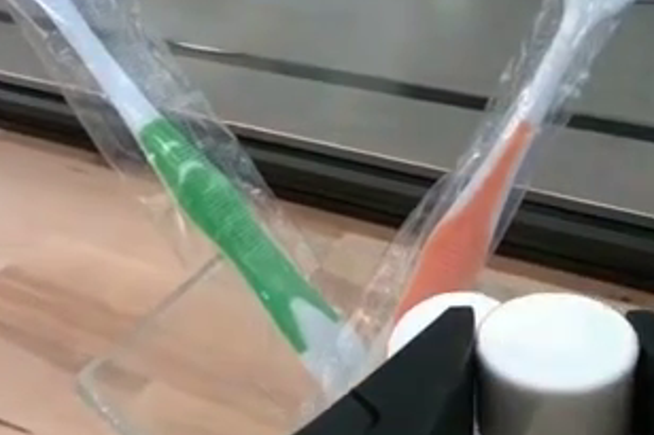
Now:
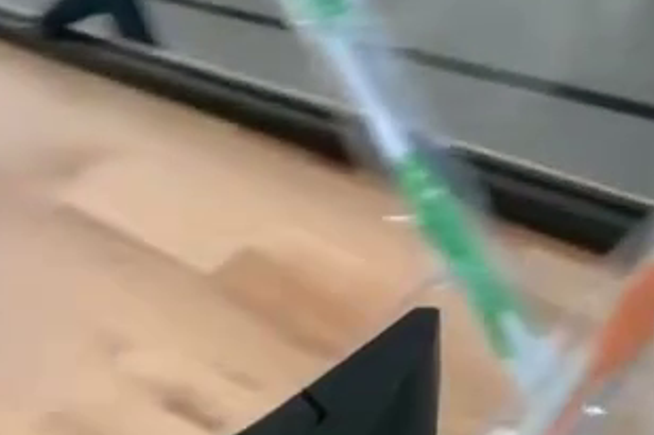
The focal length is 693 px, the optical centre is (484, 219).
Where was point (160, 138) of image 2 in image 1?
out of view
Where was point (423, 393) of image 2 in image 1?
on the gripper
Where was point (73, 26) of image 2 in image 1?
out of view
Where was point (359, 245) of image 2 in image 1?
[150, 251]
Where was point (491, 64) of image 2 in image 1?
[325, 66]
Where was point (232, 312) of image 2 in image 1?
out of view
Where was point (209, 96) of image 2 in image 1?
out of view
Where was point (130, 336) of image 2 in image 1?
out of view
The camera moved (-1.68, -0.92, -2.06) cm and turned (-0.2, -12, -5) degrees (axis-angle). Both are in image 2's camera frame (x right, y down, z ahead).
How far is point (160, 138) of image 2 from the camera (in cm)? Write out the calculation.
Match in image 1: out of view, so can't triangulate
Depth by eye ≈ 40.4 cm
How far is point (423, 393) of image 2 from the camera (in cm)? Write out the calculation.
Match in image 1: it moves with the camera, so can't triangulate
Depth by eye ≈ 8.9 cm
